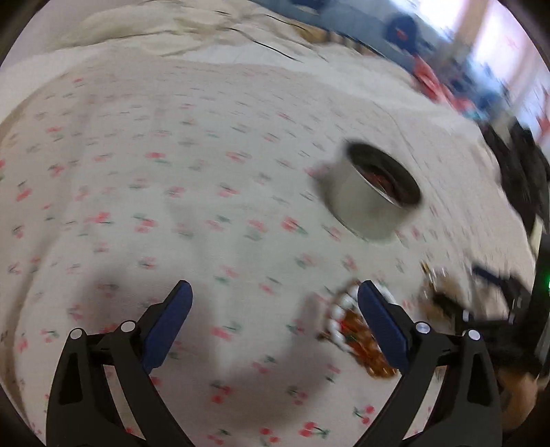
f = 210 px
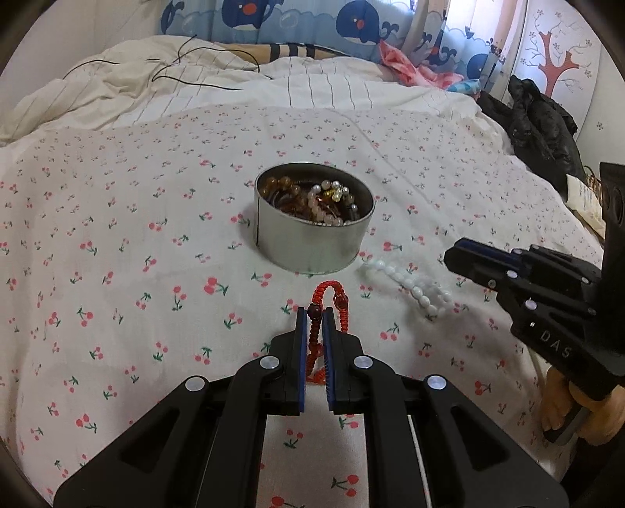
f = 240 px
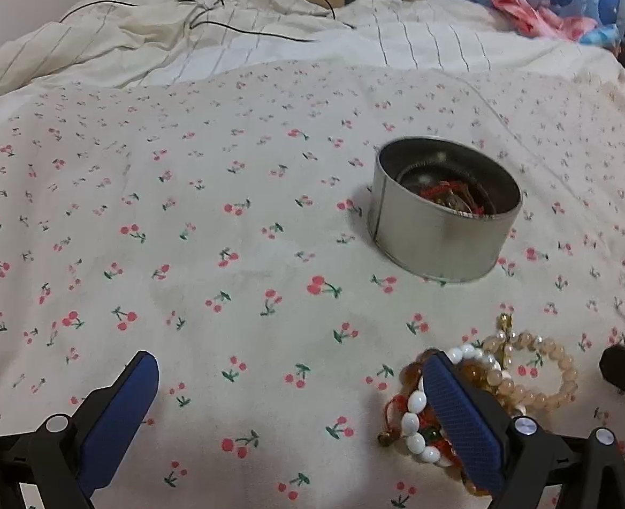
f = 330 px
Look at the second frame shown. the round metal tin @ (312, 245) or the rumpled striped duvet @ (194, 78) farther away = the rumpled striped duvet
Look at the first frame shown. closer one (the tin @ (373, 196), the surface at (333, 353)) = the surface at (333, 353)
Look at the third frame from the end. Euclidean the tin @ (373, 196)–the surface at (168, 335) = 6.1 inches
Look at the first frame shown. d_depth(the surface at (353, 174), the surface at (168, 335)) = 3.1 inches
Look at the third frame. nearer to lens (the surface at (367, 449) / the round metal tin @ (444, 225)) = the surface at (367, 449)
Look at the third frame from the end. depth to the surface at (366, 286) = 4.0 inches
